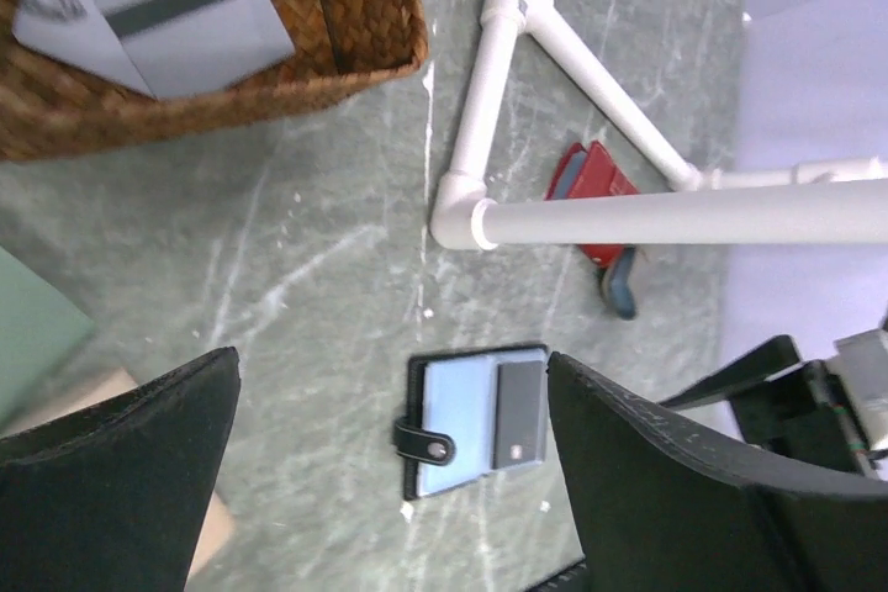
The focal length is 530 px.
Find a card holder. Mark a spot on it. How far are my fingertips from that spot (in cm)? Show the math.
Where the fingertips would meet: at (391, 362), depth ≈ 14.9 cm
Card holder: at (470, 428), depth ≈ 40.2 cm
Forward = object depth − fingertip depth = 40.2 − 14.9 = 25.3 cm
Right of the fingertips ≈ 5.0 cm
Down from the fingertips ≈ 8.0 cm
Total distance = √(forward² + right² + down²) = √(25.3² + 5.0² + 8.0²) = 27.0 cm
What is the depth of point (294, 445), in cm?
31.9
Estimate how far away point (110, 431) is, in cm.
8.8
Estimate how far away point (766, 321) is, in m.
0.779
